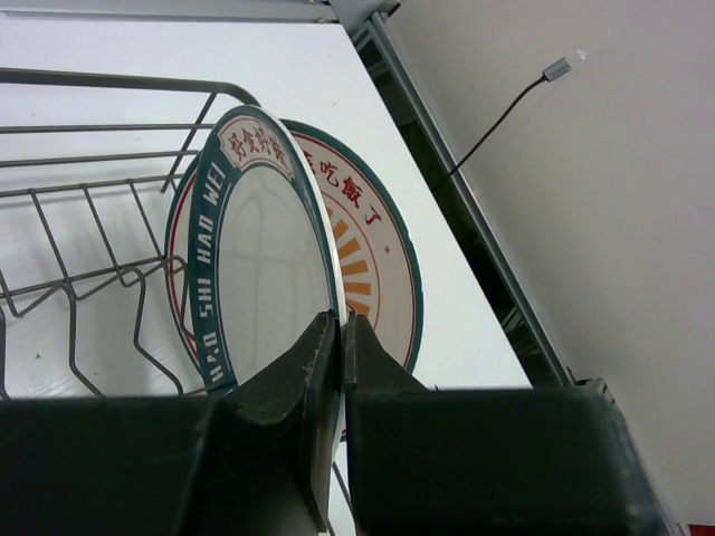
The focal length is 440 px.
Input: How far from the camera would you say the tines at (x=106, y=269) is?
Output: roughly 30.8 centimeters
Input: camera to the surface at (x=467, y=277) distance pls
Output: roughly 60.4 centimeters
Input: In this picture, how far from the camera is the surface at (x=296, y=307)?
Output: roughly 17.5 centimeters
